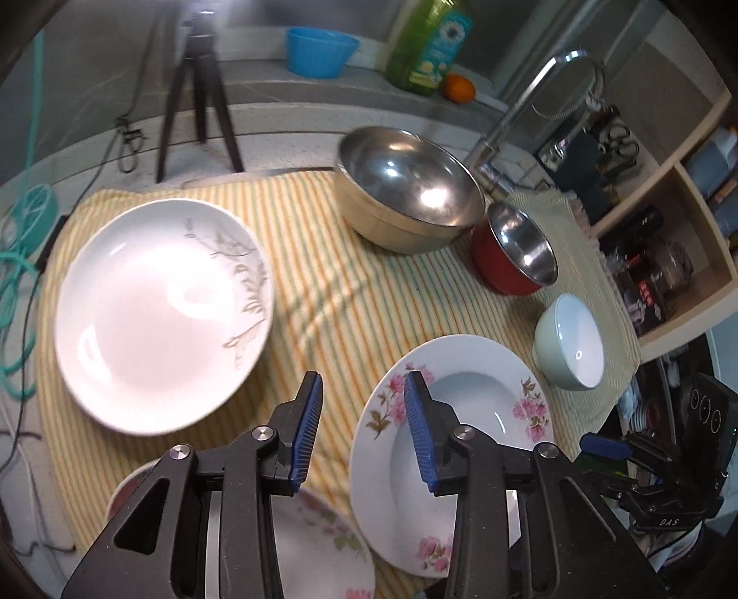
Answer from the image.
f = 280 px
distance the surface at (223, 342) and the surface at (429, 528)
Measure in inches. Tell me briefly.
Just about 7.9 inches.
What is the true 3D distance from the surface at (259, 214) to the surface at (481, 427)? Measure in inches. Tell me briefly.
Close to 10.8 inches.
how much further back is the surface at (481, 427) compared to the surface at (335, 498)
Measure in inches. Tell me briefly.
About 1.9 inches further away.
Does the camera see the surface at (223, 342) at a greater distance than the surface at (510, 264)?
No.
